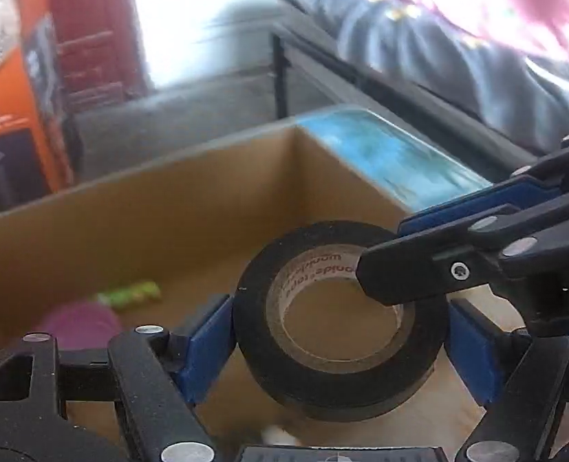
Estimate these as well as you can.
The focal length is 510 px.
[INFO] 3D dist the black tape roll @ (340, 386) to the point at (13, 295) (millimeters): 334
[INFO] relative depth the cardboard box @ (120, 226) wrt the black tape roll @ (340, 386) (millimeters): 256
[INFO] camera depth of the point at (79, 29) (millimeters): 1776
[INFO] measured depth of the point at (297, 56) (millimeters): 1344
[INFO] the point at (39, 322) distance from the cardboard box @ (120, 226) (millimeters): 112
[INFO] the point at (13, 295) camera range (millimeters): 374
[INFO] depth to the point at (221, 62) (millimeters): 2065
